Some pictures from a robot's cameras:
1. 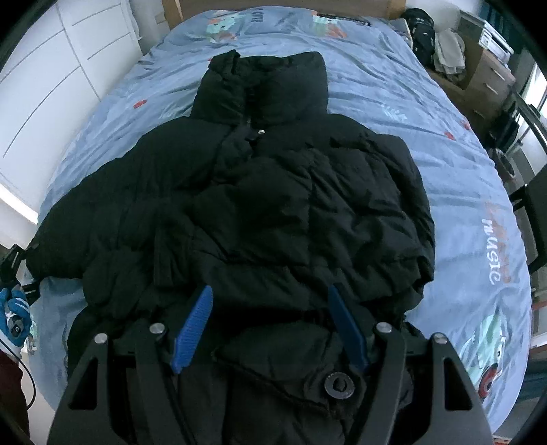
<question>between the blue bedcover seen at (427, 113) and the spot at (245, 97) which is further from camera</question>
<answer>blue bedcover seen at (427, 113)</answer>
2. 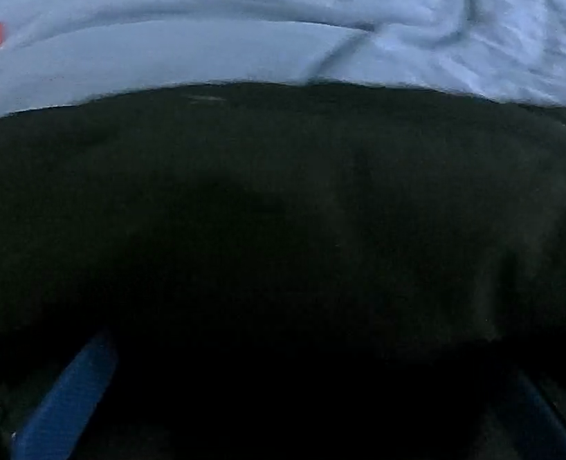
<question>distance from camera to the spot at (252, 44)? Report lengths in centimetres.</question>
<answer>24.3</answer>
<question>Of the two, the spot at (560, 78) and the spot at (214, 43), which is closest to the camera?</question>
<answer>spot at (214, 43)</answer>
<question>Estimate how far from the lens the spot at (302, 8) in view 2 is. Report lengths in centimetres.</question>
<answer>26.0</answer>
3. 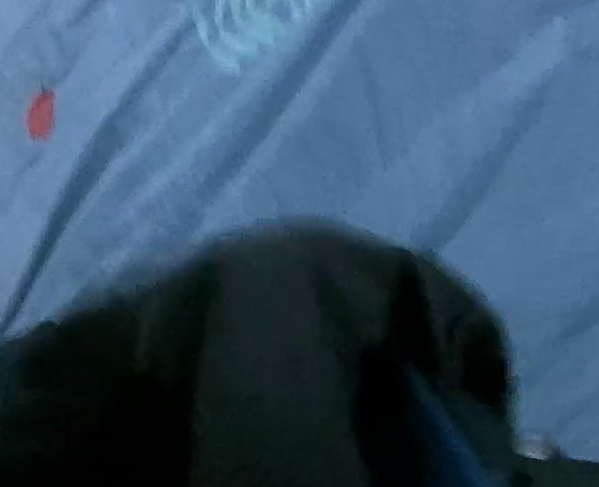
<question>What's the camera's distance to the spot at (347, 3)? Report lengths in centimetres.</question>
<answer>23.7</answer>
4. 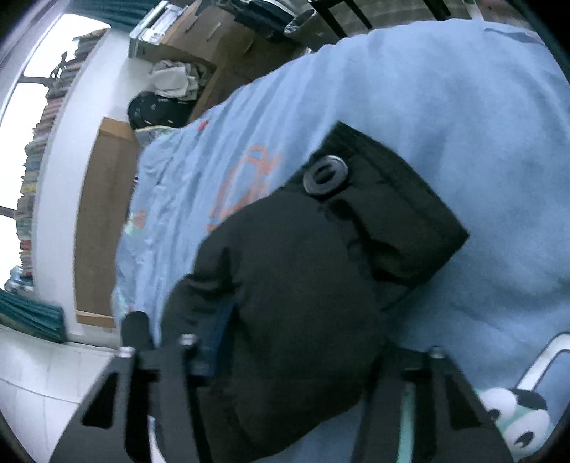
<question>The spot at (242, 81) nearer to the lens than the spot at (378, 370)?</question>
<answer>no</answer>
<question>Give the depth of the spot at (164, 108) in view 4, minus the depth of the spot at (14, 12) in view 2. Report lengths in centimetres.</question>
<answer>78.1</answer>
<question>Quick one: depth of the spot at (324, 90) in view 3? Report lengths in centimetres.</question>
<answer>24.2</answer>
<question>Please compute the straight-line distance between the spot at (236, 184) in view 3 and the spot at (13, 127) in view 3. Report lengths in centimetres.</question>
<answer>24.9</answer>
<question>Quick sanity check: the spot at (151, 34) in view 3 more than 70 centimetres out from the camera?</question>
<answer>no</answer>
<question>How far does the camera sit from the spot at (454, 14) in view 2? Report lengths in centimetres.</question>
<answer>28.6</answer>
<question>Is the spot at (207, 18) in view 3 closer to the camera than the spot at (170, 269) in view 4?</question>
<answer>yes</answer>
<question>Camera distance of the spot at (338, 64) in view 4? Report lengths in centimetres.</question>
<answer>14.0</answer>
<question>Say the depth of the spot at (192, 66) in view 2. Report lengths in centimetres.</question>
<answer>23.3</answer>
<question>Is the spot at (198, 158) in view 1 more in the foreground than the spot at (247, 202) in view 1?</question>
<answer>no</answer>
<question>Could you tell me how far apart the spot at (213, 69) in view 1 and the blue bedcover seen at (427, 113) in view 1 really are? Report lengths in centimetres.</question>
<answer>56.8</answer>
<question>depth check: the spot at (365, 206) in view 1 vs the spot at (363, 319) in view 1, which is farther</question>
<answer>spot at (365, 206) in view 1</answer>
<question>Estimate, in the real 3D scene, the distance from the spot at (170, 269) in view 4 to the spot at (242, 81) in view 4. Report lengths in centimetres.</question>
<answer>125.0</answer>
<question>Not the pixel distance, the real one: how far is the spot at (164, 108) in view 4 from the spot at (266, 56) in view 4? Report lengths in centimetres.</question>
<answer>73.6</answer>
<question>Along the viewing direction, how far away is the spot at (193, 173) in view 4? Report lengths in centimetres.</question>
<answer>37.6</answer>
